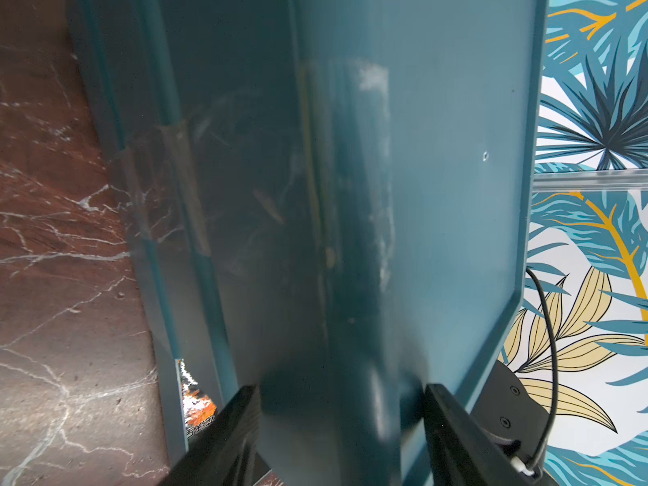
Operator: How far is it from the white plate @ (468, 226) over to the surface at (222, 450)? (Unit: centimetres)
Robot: I can't spot any white plate.
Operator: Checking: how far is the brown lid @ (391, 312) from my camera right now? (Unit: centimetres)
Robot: I can't find the brown lid in this picture.
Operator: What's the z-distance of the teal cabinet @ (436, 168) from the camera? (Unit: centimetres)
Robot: Maybe 8.3cm.
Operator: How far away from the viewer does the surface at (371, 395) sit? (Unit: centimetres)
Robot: It's 6.9cm away.
